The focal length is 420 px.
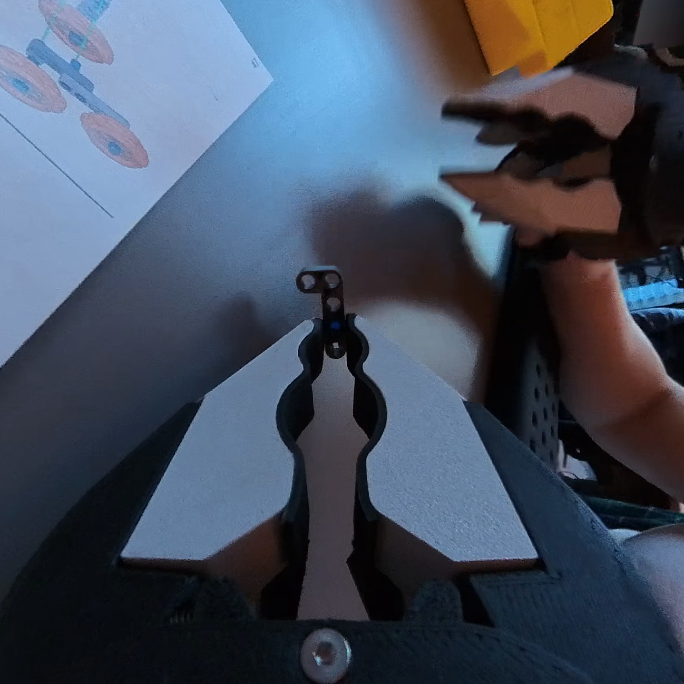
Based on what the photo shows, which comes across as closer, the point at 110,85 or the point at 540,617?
the point at 540,617

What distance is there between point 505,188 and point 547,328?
0.650 ft

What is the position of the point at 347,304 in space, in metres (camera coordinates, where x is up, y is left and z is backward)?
(0.016, -0.002, -0.185)

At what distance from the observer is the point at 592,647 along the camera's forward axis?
0.053m

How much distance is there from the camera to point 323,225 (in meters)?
0.181

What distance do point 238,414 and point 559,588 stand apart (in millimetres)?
65

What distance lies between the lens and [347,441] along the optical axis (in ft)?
0.555

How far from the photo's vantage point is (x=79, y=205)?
10.3 centimetres

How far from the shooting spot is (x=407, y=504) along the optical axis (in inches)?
2.81

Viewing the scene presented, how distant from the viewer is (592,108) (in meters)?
0.204

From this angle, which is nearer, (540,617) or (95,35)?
(540,617)

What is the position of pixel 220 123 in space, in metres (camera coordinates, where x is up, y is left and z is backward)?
(0.073, 0.041, -0.146)

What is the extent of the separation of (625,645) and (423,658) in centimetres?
2.7

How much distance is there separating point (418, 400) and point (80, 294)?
8.4 centimetres

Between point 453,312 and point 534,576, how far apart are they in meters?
0.222

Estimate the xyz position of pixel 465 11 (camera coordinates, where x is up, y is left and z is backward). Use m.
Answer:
(0.300, -0.112, -0.403)

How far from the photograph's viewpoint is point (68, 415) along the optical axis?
95mm

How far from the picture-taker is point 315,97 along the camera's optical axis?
19.3 cm

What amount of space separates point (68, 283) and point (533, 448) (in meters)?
0.273

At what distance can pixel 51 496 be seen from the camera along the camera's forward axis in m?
0.089
